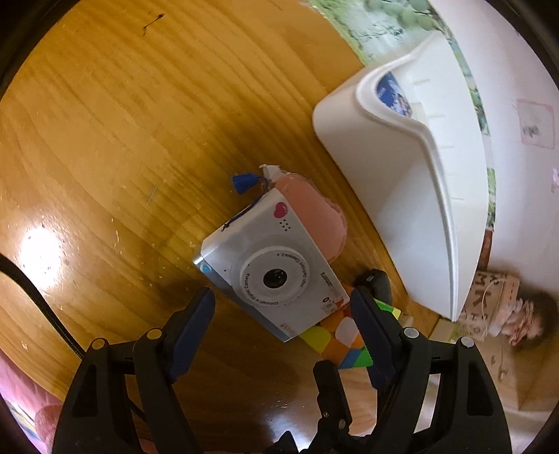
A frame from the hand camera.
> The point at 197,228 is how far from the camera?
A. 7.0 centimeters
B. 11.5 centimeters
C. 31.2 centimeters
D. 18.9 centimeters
B.
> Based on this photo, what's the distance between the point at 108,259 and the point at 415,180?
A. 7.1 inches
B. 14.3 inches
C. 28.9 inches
A.
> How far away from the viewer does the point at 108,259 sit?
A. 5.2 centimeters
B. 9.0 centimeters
B.
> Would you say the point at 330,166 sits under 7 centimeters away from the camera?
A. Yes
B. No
B.
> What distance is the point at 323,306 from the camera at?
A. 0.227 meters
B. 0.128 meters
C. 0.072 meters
B.
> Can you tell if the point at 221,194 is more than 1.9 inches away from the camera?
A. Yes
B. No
A.
